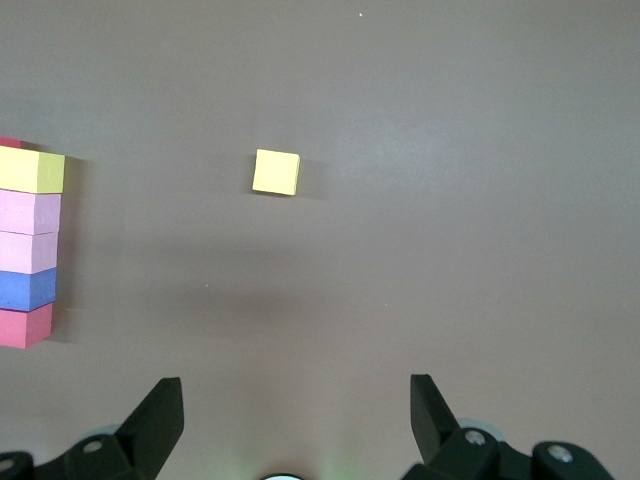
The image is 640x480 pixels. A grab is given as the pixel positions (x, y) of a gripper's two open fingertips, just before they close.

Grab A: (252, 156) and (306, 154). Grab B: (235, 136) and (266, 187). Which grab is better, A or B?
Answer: A

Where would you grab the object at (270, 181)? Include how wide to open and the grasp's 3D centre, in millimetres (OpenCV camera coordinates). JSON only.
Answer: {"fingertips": [[251, 169], [304, 176]], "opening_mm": 82, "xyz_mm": [-68, -106, 602]}

